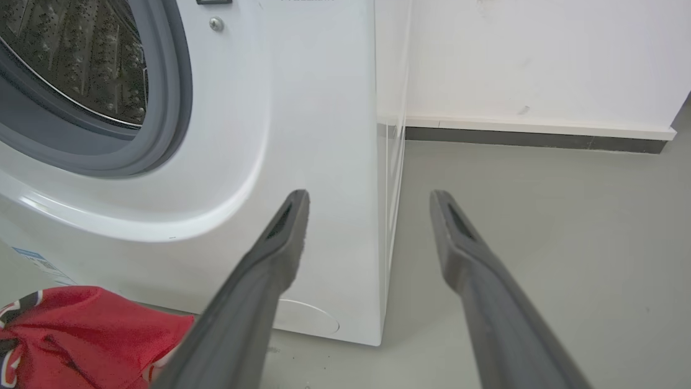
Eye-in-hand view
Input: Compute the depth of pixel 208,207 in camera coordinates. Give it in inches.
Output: 12.9 inches
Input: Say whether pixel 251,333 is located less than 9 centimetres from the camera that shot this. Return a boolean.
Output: true
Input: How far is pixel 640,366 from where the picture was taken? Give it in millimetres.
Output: 410 millimetres
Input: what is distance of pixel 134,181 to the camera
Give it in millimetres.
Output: 334 millimetres
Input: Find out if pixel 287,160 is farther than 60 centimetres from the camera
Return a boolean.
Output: false
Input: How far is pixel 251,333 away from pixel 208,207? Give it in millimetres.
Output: 288 millimetres
